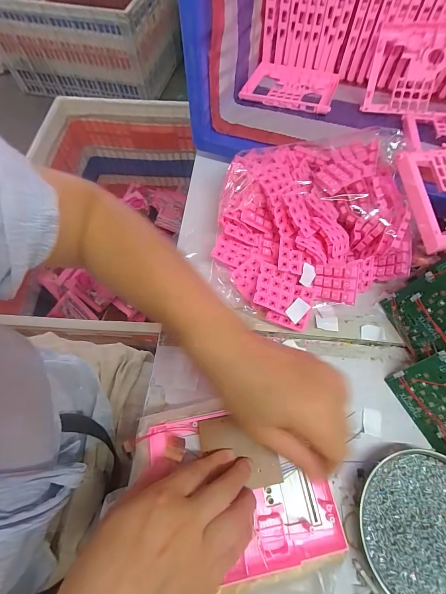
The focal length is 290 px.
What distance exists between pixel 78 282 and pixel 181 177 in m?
0.674

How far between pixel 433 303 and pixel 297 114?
40.7cm

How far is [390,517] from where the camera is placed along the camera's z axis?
272 mm

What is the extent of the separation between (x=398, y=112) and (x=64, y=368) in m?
0.682

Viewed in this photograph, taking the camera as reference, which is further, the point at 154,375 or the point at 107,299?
the point at 107,299

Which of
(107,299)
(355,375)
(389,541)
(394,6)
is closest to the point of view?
(389,541)

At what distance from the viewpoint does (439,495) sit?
0.903ft

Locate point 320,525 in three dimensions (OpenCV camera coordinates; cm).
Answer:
(9.0, 21.0, 25.3)

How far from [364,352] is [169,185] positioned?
47.56 inches

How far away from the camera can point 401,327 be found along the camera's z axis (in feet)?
1.148

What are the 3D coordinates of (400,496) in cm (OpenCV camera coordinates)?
(18.2, 20.5, 28.0)

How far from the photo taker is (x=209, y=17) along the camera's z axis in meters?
0.377

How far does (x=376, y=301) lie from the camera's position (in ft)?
1.241

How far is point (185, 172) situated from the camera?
1.262 metres

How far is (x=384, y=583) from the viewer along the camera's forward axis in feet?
0.799

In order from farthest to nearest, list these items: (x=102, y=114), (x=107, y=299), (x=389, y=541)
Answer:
1. (x=102, y=114)
2. (x=107, y=299)
3. (x=389, y=541)

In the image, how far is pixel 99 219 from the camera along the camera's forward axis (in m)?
0.267

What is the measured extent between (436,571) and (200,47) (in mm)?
640

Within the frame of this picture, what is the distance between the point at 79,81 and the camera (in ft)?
5.351

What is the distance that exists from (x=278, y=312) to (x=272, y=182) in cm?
16.5

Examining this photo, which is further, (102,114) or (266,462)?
(102,114)

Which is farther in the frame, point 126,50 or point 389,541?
point 126,50

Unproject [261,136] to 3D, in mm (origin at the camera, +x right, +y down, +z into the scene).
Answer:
(65, -267, 483)
